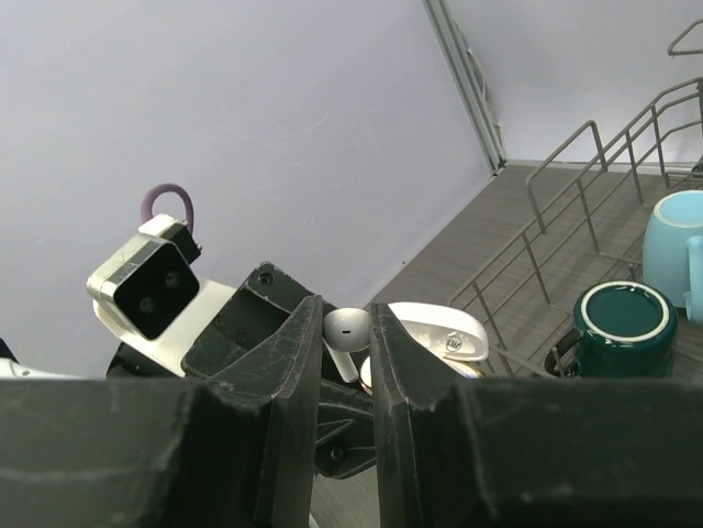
Please determine how far apart the surface at (241, 432) and the surface at (66, 227) are.

About 66 centimeters.

For this image, is the surface at (310, 91) less than 200 centimeters away from the camera? Return a boolean.

True

From where the camera is, is the surface at (601, 344) the more distant one compared to the surface at (82, 106)? Return a boolean.

False

Is it the surface at (66, 227) or the surface at (176, 402) that's closer to the camera?

The surface at (176, 402).

please estimate depth for the surface at (360, 111)

About 77 centimeters.

